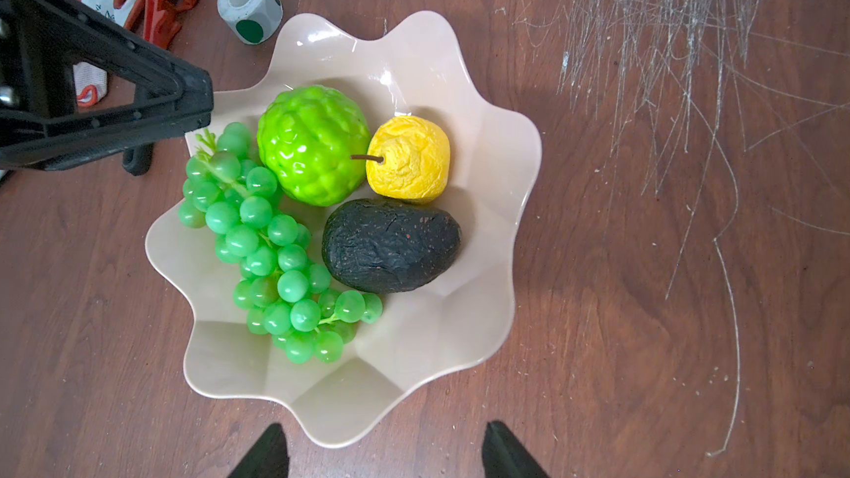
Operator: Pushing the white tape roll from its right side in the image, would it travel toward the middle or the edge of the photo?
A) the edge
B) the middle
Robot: A
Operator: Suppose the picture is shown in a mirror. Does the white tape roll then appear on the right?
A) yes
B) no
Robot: A
